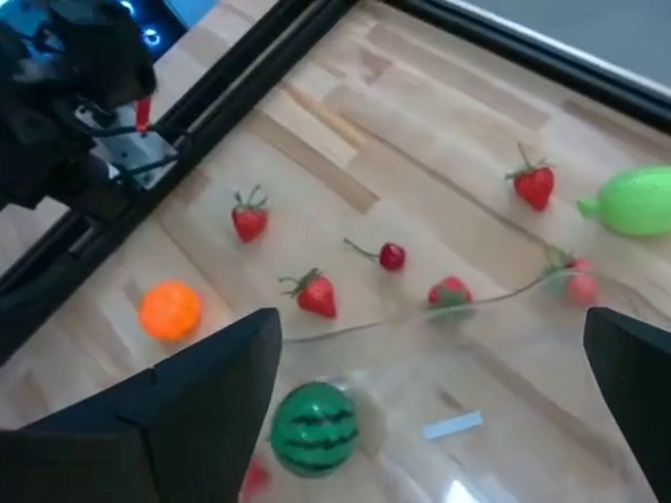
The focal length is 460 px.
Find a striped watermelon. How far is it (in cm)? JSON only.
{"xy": [313, 421], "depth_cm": 30.0}
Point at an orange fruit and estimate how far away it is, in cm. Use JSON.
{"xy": [171, 305], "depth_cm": 39.6}
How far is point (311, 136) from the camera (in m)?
0.472
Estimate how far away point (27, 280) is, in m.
0.482
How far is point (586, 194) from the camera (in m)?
0.370
